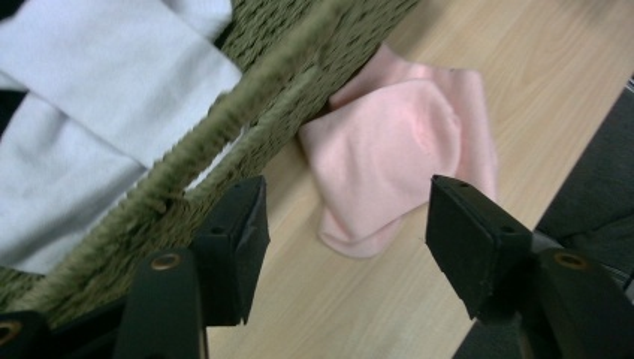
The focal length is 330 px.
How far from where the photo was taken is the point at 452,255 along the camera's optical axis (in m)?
0.087

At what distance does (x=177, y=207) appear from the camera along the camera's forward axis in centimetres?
11.2

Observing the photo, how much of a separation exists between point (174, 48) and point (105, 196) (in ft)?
0.294

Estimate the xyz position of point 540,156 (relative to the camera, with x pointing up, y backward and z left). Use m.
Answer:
(0.018, -0.250, -0.173)

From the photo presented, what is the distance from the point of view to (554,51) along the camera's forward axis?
26.6 cm

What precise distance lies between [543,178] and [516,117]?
0.051 m

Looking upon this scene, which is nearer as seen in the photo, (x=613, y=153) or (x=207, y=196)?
(x=207, y=196)

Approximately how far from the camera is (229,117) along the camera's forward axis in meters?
0.095

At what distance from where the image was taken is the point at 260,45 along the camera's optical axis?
0.217 meters

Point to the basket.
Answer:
(247, 112)

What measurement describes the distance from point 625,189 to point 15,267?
1.638 ft

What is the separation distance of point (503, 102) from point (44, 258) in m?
0.311

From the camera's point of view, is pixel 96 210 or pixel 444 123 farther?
pixel 444 123

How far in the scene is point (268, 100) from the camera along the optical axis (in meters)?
0.106

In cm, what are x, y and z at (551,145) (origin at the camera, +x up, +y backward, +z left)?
(2.7, -25.3, -18.4)

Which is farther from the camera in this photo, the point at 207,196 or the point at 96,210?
the point at 96,210

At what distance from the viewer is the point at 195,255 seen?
2.76 inches

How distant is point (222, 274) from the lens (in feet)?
0.233
